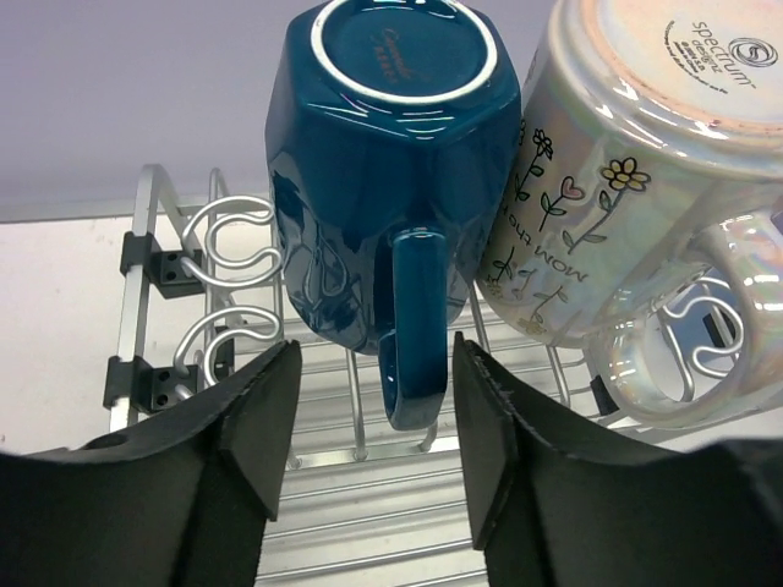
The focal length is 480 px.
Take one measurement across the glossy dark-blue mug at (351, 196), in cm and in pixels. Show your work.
Real size ≈ 6.5 cm
Opposite edges: (271, 177), (488, 230)
Apparent size = sqrt((488 - 271)^2 + (230 - 177)^2) = 223 px
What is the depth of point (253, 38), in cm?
38.7
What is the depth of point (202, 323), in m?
0.197
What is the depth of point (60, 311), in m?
0.451
